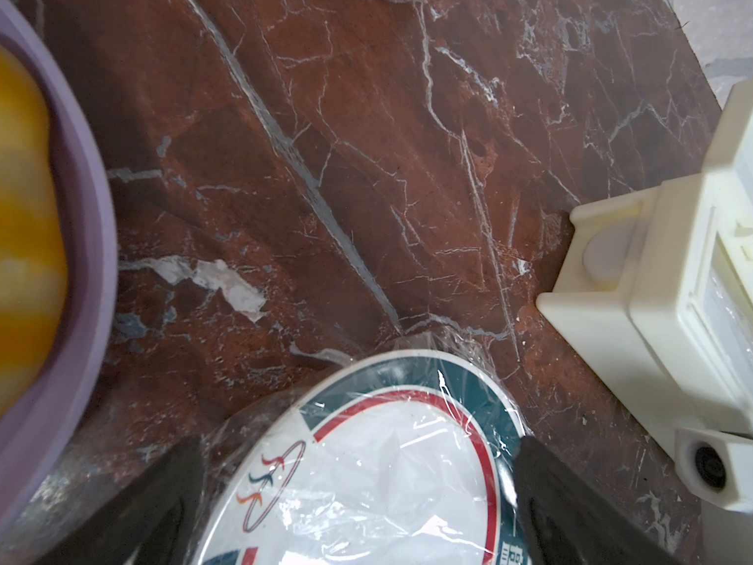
What's the sideways correction so the jaws line up with the purple plate @ (x=89, y=228)?
A. 7.7 cm left B. 7.7 cm right
-> A. 7.7 cm left
fingertips to the purple plate @ (x=89, y=228), forward component along the tool axis only?
A. 2.8 cm B. 5.7 cm
-> A. 2.8 cm
The purple plate @ (x=89, y=228): how far above or below the gripper axis, as the wrist camera sees it?
A. 5.4 cm down B. 5.4 cm up
-> B. 5.4 cm up
